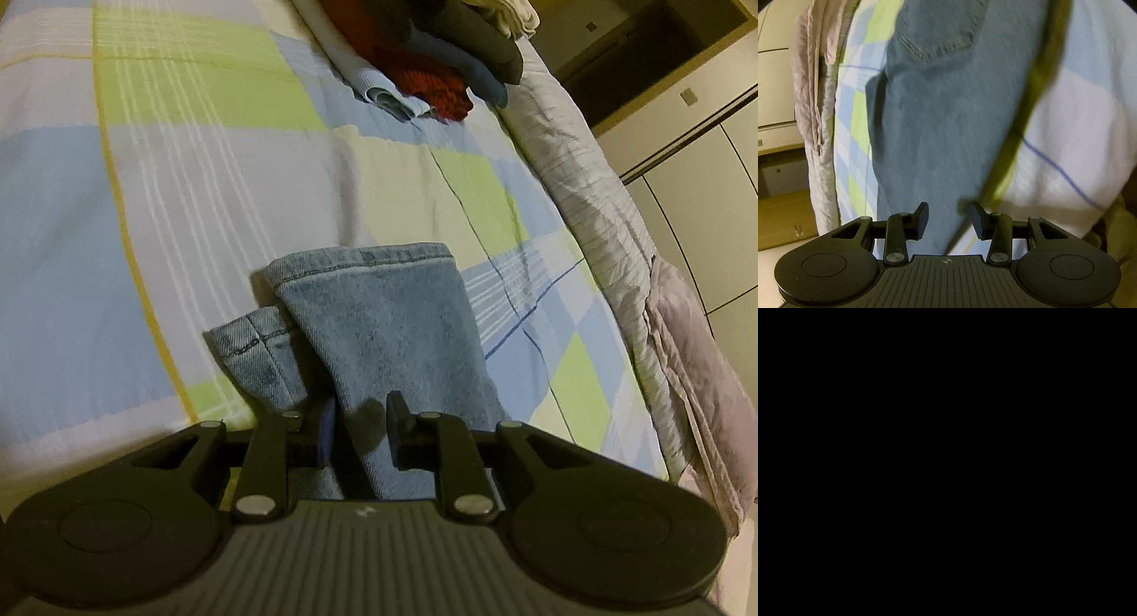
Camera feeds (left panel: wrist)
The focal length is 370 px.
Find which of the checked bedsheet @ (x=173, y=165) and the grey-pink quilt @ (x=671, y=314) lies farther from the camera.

Looks like the grey-pink quilt.

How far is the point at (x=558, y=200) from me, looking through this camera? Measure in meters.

The depth is 0.613m.

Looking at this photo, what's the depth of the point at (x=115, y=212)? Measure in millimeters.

It's roughly 133mm from the lens.

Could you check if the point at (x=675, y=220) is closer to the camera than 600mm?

Nope

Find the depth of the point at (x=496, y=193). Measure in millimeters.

About 451mm from the camera.

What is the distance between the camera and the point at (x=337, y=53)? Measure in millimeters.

Close to 300mm.

